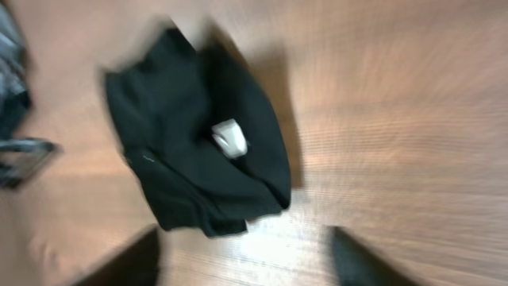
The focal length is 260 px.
[request] Find the gripper displacement, left-right and up-down in the camera view, that aligns it with the garment at (186, 90). Use inches. Use a full sentence.
[reply] Lining the jaws up with the garment at (186, 90) requires a translation of 2.5 inches left and 0.5 inches up.
[request] How much does the wrist need to advance for the fingertips to be even with the garment at (186, 90)? Use inches. Use a full sentence.
[reply] Depth-wise, along the approach, the garment at (186, 90) lies in front of the fingers by 6.8 inches.
